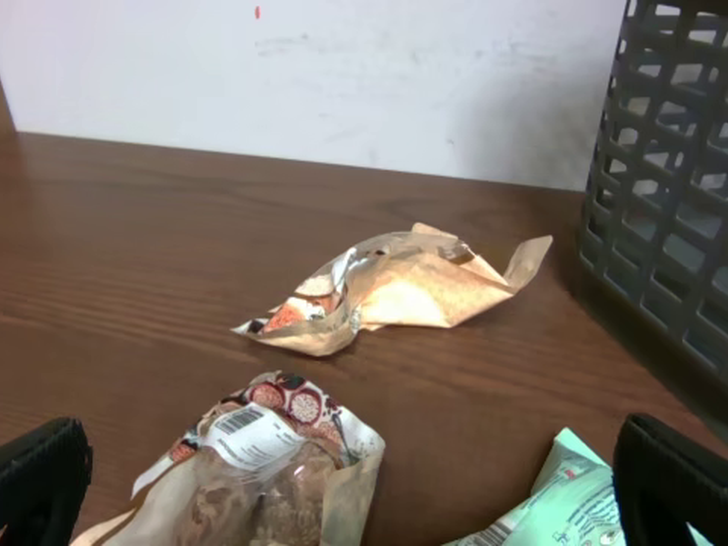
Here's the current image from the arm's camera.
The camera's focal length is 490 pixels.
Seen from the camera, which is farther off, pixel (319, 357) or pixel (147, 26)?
pixel (147, 26)

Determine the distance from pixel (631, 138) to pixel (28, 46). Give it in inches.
26.3 inches

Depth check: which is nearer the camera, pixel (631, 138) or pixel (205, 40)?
pixel (631, 138)

